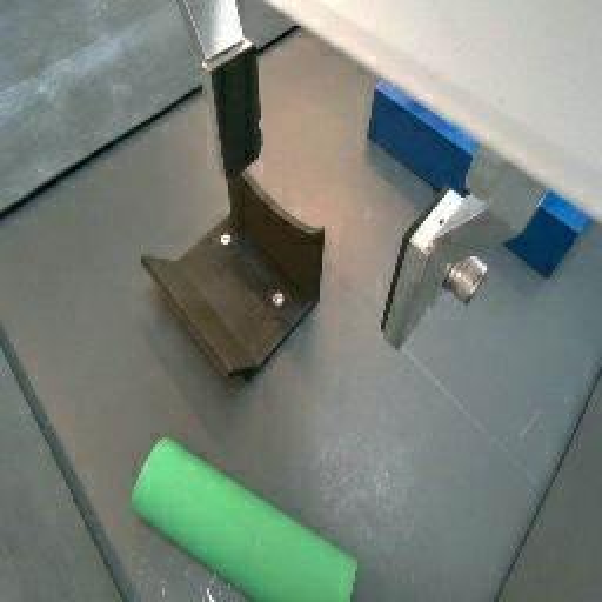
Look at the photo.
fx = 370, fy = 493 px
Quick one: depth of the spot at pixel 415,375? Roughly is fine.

about 0.31 meters

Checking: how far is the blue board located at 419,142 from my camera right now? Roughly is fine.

about 0.40 meters

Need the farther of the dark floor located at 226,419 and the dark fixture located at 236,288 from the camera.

the dark fixture

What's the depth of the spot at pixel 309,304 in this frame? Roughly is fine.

about 0.34 meters

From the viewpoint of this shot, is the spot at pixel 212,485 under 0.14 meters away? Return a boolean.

false

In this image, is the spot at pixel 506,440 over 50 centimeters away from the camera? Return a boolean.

false

